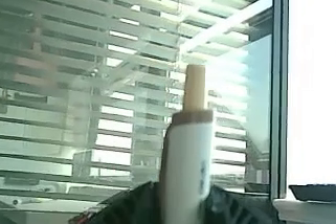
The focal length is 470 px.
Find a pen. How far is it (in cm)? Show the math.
Location: (184, 159)
Endpoints: (161, 210), (204, 213)
Size in the image = √((204 − 161)² + (213 − 210)²) = 43 px
Actual size ≈ 1.1 cm
Depth = focal length × actual size ÷ size in the image = 470 × 1.1 ÷ 43 = 12.0 cm
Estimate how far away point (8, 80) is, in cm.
60.8
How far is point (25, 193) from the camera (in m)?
0.60
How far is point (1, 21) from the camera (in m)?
0.61
